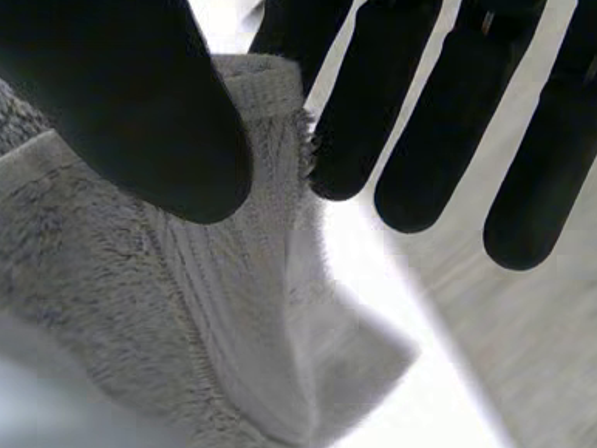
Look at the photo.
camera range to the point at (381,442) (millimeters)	433
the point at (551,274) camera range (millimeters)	562
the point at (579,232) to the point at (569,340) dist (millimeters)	101
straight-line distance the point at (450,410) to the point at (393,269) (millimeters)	179
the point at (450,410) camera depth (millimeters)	526
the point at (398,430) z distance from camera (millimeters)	457
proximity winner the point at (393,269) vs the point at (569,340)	point at (569,340)
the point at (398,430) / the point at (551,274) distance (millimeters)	223
